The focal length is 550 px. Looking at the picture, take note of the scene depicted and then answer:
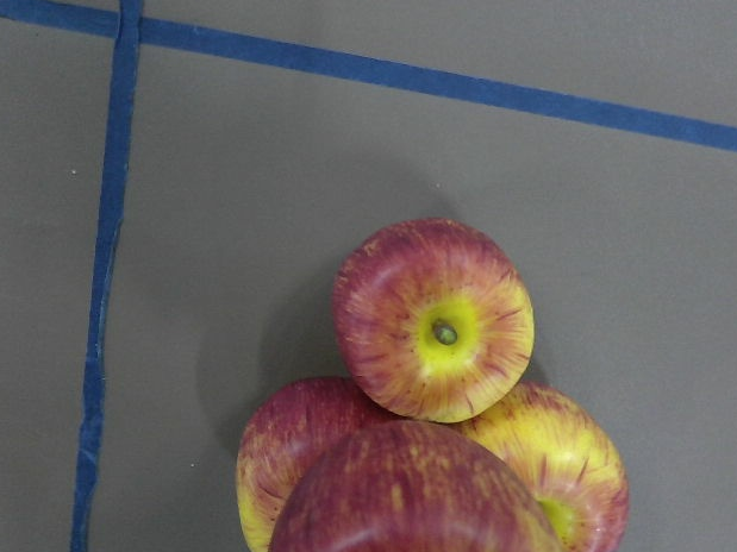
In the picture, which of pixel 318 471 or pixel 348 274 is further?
pixel 348 274

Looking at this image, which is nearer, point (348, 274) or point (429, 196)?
point (348, 274)

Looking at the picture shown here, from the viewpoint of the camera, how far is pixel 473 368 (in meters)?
0.178

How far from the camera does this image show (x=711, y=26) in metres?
0.226

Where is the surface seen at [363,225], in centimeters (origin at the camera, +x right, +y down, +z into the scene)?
(-0.2, -2.1, 23.2)

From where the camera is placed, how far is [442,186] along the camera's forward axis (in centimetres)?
23.1

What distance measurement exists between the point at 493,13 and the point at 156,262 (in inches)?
6.68

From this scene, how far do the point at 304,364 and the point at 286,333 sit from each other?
0.016 m

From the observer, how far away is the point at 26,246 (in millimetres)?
226

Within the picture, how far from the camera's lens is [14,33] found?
8.38 inches

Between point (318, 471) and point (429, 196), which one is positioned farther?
point (429, 196)

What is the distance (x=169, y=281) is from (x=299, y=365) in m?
0.065

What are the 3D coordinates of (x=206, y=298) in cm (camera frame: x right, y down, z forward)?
(-6.8, 0.9, 23.3)

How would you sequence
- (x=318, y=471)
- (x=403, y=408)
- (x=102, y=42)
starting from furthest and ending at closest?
1. (x=102, y=42)
2. (x=403, y=408)
3. (x=318, y=471)

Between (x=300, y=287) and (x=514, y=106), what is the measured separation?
116 mm

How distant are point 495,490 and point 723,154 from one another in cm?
19.3

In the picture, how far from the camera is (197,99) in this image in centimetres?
22.0

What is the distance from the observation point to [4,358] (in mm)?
232

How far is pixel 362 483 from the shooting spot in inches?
4.88

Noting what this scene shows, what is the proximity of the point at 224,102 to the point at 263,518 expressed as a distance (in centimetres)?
15.6

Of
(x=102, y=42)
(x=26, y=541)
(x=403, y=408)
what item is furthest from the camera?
(x=26, y=541)

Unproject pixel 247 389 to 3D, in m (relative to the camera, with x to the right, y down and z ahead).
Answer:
(-0.053, 0.049, 0.240)

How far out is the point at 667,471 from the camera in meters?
0.257
